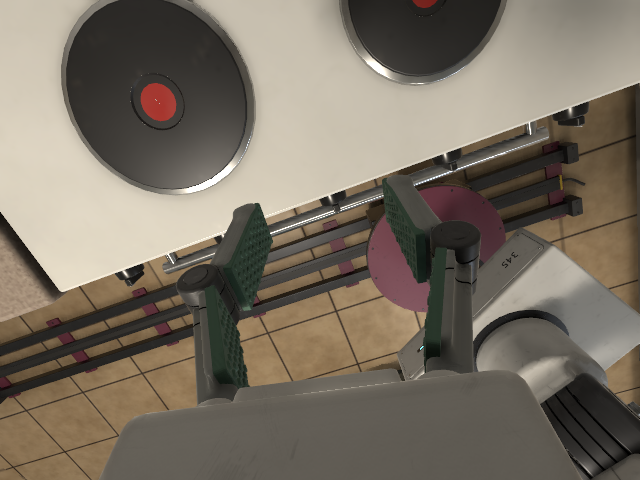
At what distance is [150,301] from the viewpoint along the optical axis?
1421 millimetres

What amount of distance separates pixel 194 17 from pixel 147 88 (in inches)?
3.24

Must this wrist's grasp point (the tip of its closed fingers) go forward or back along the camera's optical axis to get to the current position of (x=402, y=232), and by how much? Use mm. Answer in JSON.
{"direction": "back", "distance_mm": 22}

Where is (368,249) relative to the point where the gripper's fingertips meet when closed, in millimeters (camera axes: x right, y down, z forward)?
(163, 41, 954)

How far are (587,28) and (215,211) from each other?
1.401 feet

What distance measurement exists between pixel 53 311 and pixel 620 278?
255.4 cm

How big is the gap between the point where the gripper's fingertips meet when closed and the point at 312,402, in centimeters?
10.6

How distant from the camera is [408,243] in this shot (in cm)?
12.9

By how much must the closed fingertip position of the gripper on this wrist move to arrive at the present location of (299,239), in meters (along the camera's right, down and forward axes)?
(-0.087, 0.007, 1.199)

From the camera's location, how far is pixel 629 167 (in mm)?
1284

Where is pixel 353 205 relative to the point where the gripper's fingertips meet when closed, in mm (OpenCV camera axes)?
(51, -46, 360)

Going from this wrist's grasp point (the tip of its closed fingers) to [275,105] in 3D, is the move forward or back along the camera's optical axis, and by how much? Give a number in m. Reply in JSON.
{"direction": "forward", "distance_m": 0.184}

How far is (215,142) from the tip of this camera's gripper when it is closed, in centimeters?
23.9

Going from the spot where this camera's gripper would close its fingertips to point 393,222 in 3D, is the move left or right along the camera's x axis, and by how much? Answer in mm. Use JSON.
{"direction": "right", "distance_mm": 31}

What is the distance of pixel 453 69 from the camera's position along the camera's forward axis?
32.8cm

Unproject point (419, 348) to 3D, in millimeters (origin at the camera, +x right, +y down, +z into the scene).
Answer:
(210, 229, 689)

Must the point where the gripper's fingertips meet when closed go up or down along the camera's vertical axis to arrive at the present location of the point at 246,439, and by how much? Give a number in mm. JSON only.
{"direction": "down", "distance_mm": 43}

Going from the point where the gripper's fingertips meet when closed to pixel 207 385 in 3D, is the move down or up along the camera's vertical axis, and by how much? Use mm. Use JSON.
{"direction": "down", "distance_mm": 49}

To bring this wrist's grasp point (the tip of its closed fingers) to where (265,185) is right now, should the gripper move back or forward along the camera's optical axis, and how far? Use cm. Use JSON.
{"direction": "forward", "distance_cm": 21.4}

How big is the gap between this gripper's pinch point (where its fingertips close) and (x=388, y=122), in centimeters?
23.5
